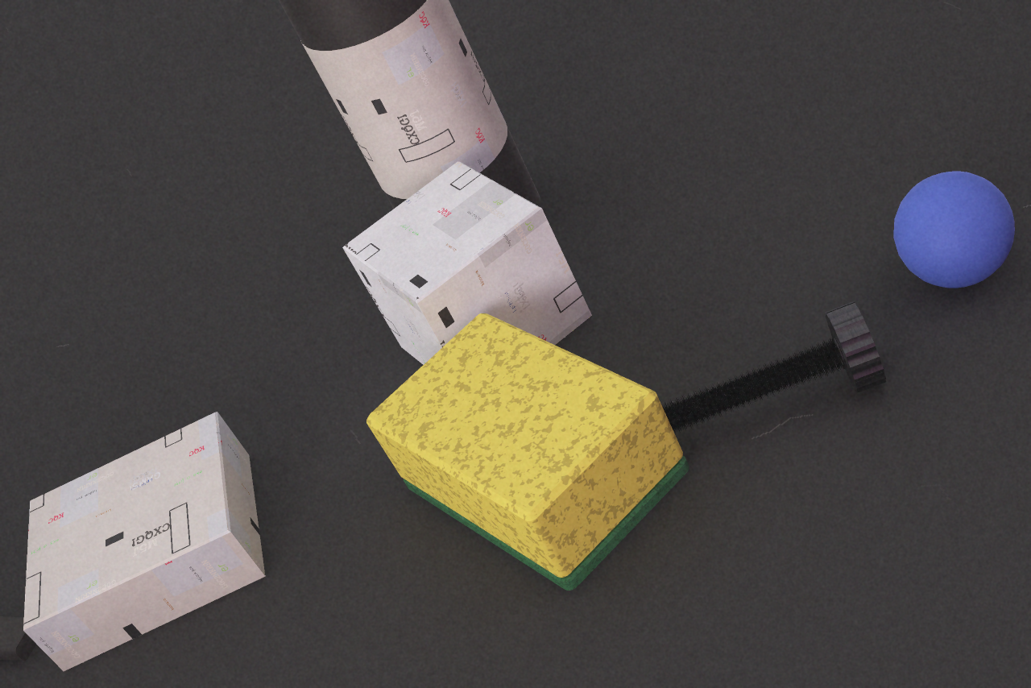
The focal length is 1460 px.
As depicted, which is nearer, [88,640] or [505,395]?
[505,395]

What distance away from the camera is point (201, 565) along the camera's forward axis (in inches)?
20.67

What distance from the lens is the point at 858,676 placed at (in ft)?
1.355

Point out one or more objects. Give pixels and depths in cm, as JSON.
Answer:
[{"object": "box", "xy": [141, 542], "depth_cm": 53.3}, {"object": "ball", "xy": [954, 230], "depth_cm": 48.2}]

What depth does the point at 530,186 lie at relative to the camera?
2.077 feet

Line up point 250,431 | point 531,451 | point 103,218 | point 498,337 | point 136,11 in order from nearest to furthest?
point 531,451 < point 498,337 < point 250,431 < point 103,218 < point 136,11

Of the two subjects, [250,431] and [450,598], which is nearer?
[450,598]

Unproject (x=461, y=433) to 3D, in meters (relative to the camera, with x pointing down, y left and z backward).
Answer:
(0.030, 0.018, -0.492)

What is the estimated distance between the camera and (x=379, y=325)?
24.52 inches

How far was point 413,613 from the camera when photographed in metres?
0.495

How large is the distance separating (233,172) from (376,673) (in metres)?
0.368

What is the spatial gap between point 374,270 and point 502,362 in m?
0.072

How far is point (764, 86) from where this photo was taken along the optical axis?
644 mm

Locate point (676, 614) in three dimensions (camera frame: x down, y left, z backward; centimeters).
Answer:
(8.4, -5.0, -45.3)

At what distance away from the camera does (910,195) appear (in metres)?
0.497

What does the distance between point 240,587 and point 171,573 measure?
0.026 metres

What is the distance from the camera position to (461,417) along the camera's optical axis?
49.8cm
